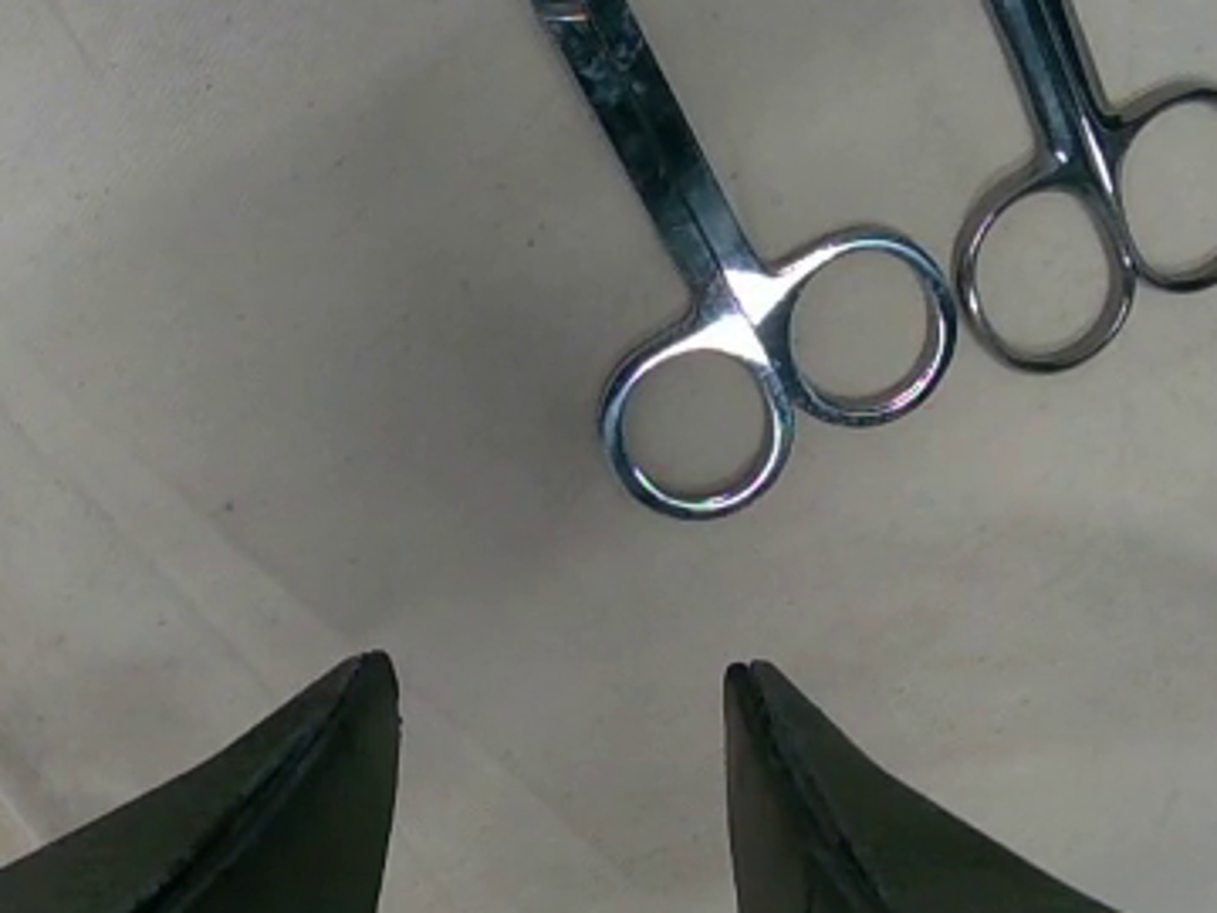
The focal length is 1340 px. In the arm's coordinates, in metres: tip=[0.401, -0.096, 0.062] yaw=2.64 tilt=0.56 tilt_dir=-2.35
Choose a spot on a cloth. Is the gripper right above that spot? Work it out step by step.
Cloth: pixel (79, 177)
Spot straight below the gripper: (527, 551)
Offset right in the picture ~ -0.054 m
Offset up in the picture ~ 0.053 m
Picture right, in the arm's axes = (cos(yaw), sin(yaw)) = (cos(2.64), sin(2.64)) = (-0.877, 0.481)
Picture up, in the arm's axes = (-sin(yaw), cos(yaw)) = (-0.481, -0.877)
Move = offset right * picture right + offset up * picture up = -0.054 * (-0.877, 0.481) + 0.053 * (-0.481, -0.877) = (0.022, -0.072) m
New position = tip + move = (0.401, -0.096) + (0.022, -0.072) = (0.423, -0.168) m
Length of the move = sqrt(0.022**2 + (-0.072)**2) = 0.075 m
Lined up (within 0.02 m)? 0.075 >= 0.02, so no
